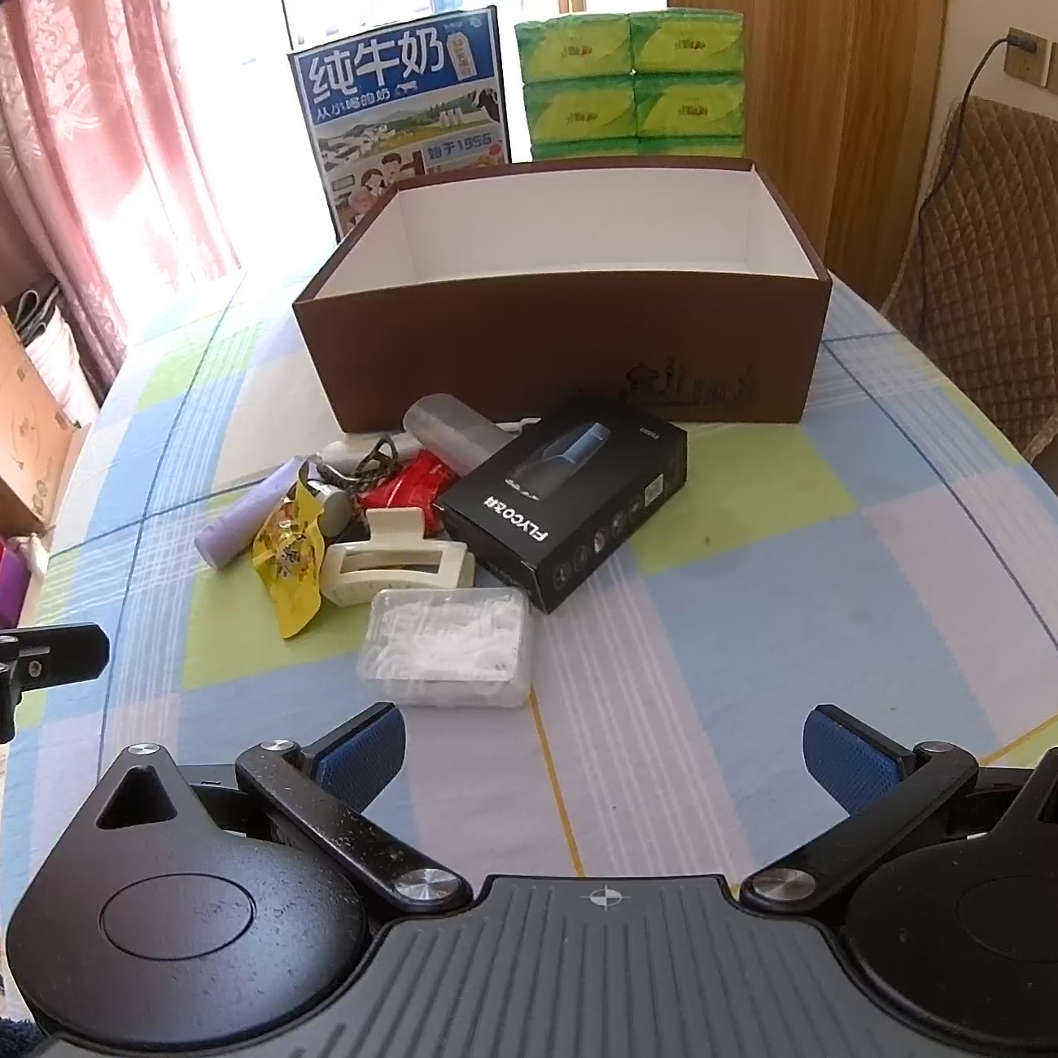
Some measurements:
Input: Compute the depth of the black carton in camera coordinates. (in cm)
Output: 32.2 centimeters.
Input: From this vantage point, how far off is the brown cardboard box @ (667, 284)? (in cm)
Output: 32.9 centimeters.
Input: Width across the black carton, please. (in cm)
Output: 8.9 centimeters.
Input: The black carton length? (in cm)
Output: 13.1 centimeters.
